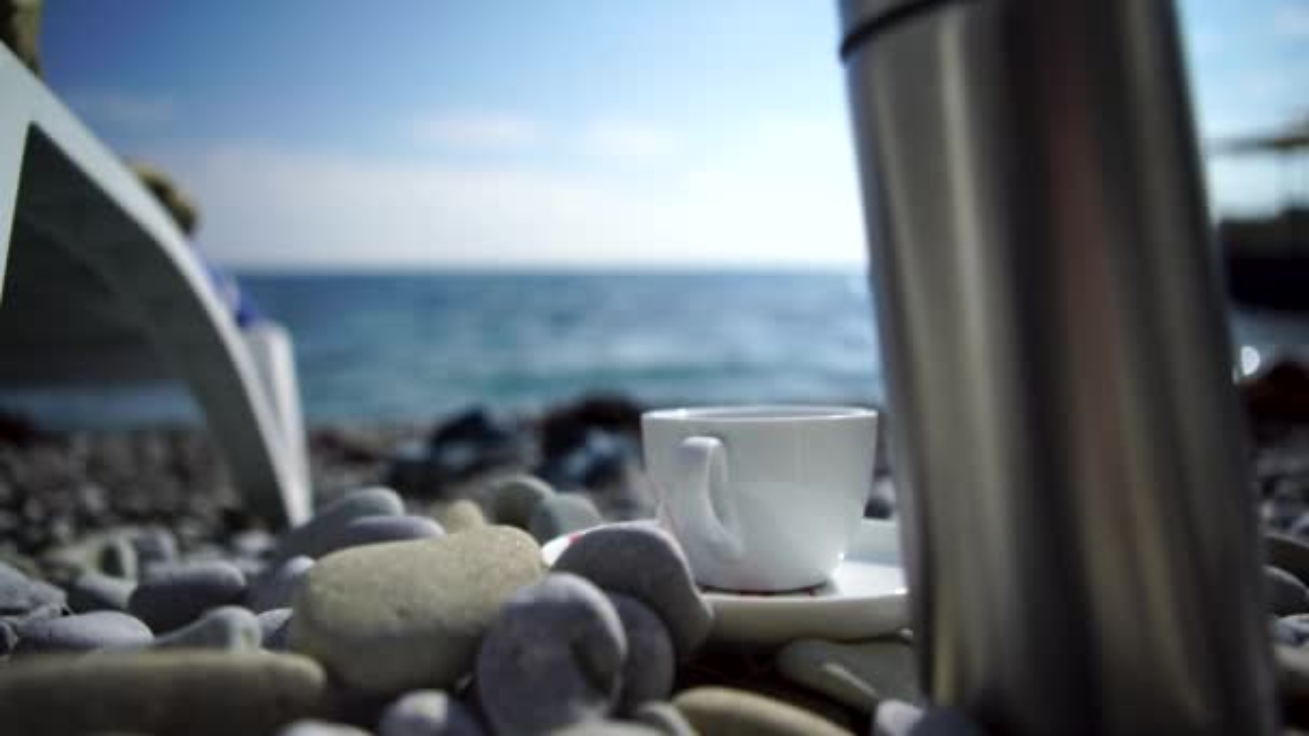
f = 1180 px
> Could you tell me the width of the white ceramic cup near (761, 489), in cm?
It's about 8.0 cm across.
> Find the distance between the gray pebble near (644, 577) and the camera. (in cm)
40.2 cm, roughly.
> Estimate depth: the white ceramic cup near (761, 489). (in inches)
Estimated at 16.9 in.
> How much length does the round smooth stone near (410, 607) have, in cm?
It's 8.5 cm long.
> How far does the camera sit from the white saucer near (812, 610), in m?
The camera is 0.405 m from the white saucer near (812, 610).
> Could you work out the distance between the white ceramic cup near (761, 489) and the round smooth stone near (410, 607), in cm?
My estimate is 13.2 cm.
